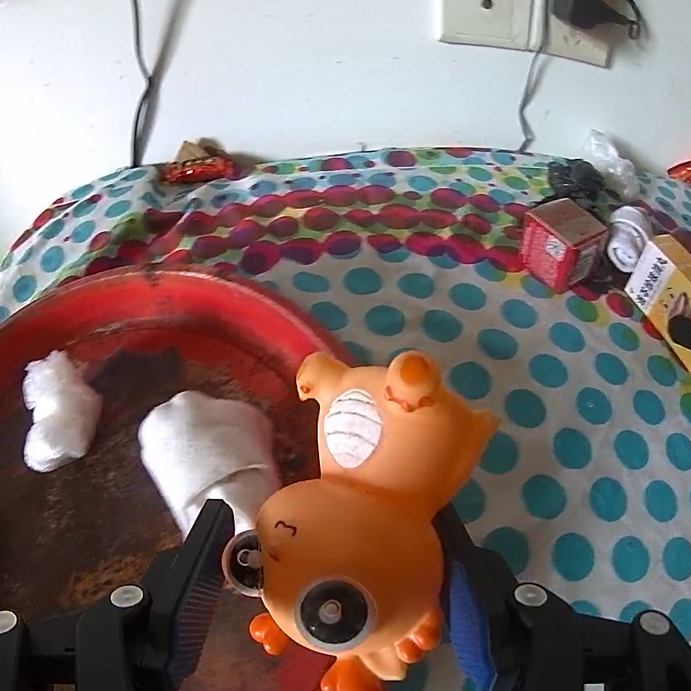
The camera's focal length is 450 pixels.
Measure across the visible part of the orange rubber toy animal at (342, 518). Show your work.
Physical size ≈ 4.1 cm
Opposite edges: (268, 499), (439, 544)
Size in the image = √((439 − 268)² + (544 − 499)²) = 177 px
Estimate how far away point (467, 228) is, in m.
0.306
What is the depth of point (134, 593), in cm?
7.4
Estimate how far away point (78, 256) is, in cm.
31.4
